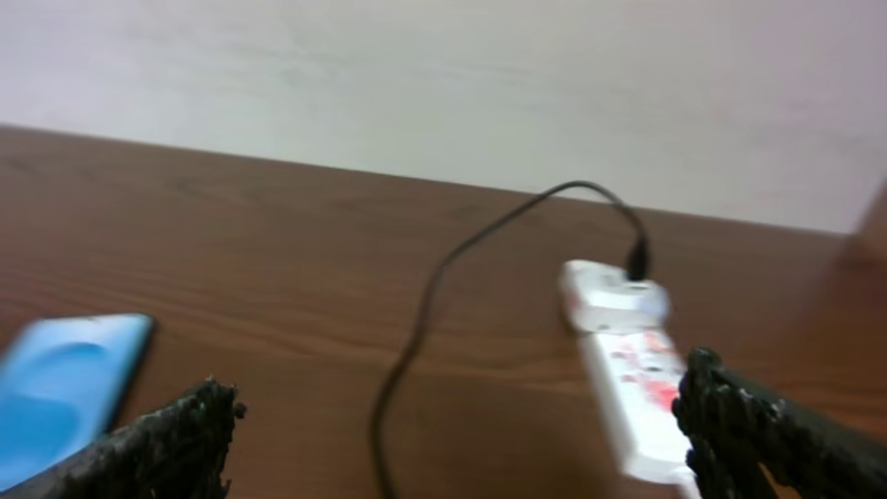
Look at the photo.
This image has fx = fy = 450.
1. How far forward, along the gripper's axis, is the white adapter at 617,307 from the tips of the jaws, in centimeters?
~20.7 centimeters
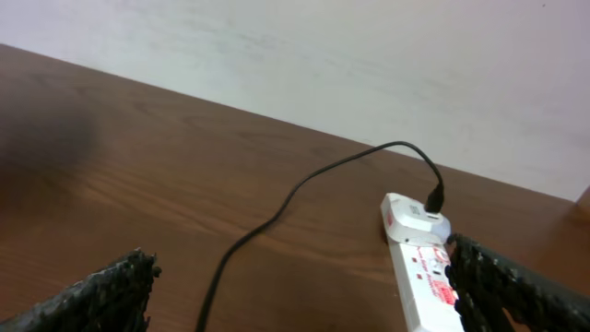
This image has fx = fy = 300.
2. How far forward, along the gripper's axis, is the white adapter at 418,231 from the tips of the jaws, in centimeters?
~19.5 centimeters
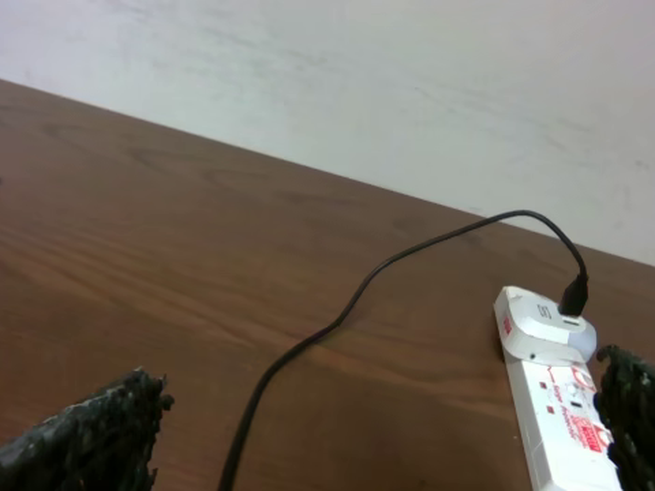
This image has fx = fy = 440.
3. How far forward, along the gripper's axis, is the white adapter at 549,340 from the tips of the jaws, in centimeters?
~19.8 centimeters
